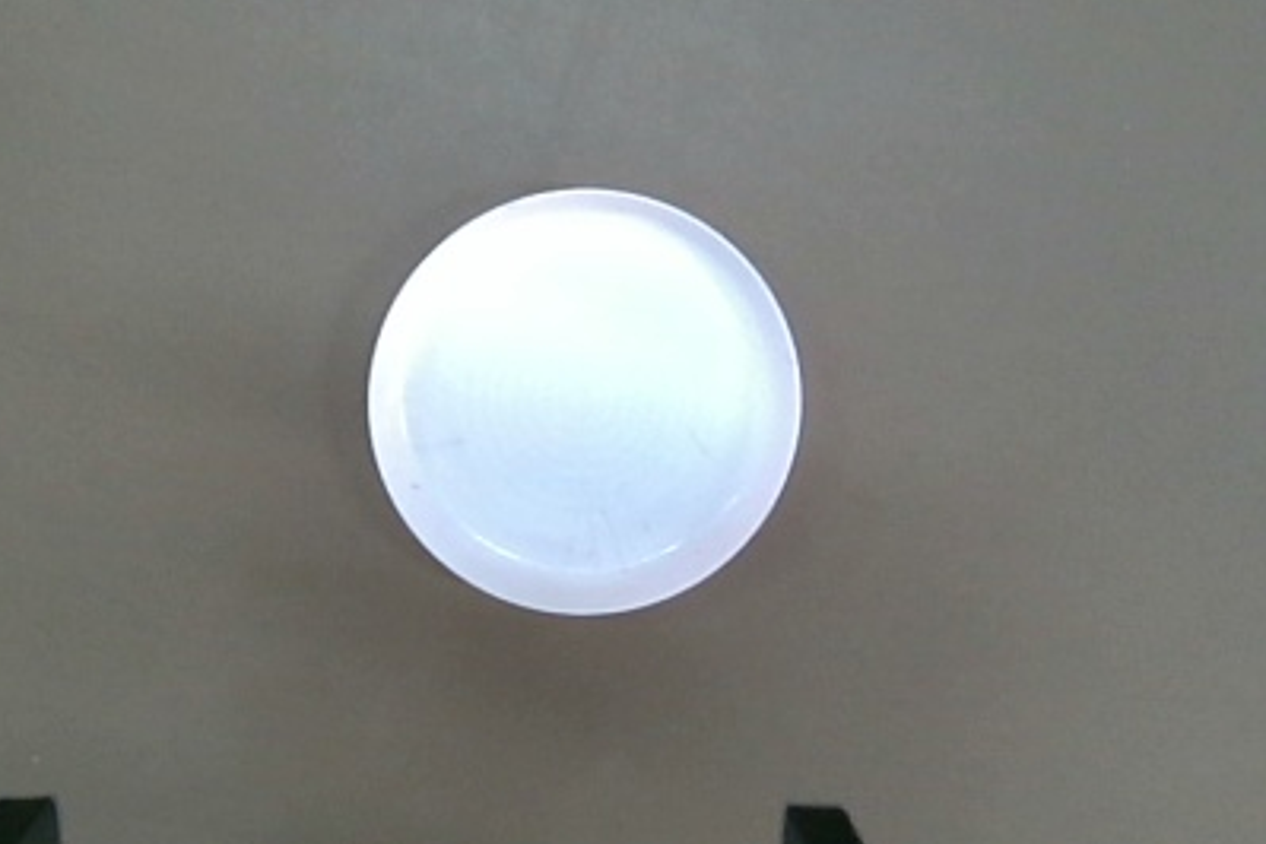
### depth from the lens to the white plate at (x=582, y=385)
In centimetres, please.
About 53.8 centimetres.

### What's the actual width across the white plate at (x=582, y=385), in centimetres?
About 18.6 centimetres.

